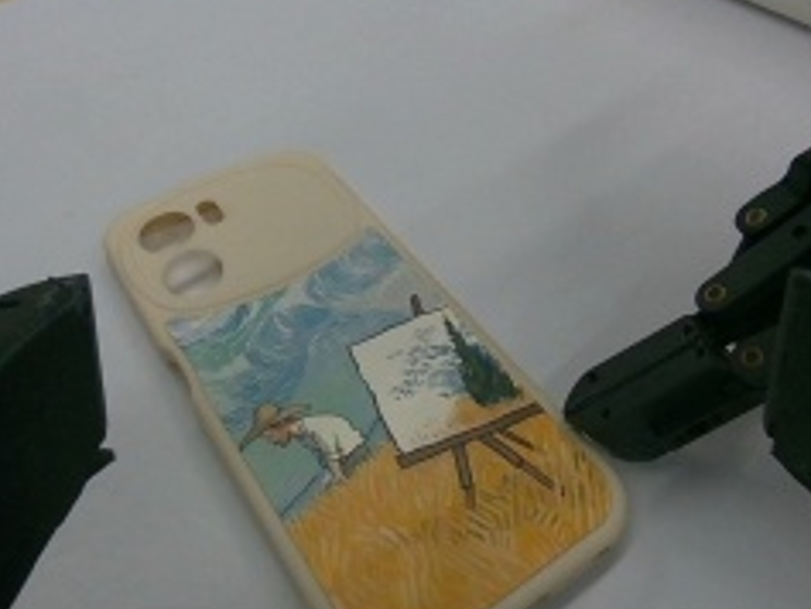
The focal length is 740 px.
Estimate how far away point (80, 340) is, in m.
0.09
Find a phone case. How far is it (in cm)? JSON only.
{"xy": [432, 497], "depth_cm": 17.8}
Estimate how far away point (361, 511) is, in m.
0.17
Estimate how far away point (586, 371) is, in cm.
19.5
